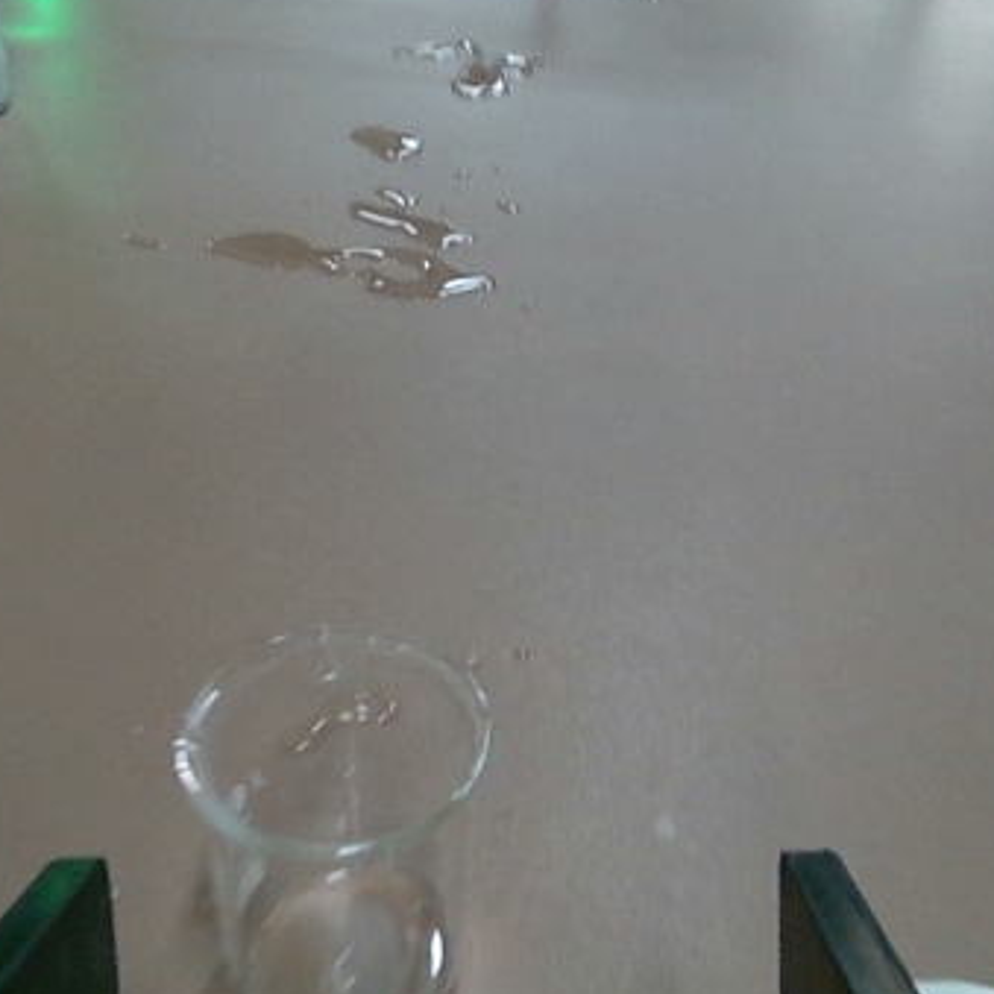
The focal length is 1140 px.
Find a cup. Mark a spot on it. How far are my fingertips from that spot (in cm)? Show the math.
Where the fingertips would meet: at (450, 866), depth ≈ 16.4 cm
Cup: at (332, 749), depth ≈ 25.9 cm
Ahead = object depth − fingertip depth = 25.9 − 16.4 = 9.5 cm
Right of the fingertips ≈ -3.3 cm
Down from the fingertips ≈ 0.8 cm
Straight-line distance = √(ahead² + right² + down²) = √(9.5² + (-3.3)² + 0.8²) = 10.1 cm
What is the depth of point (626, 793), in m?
0.25
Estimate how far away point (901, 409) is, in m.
0.41
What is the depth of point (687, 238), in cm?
52.9
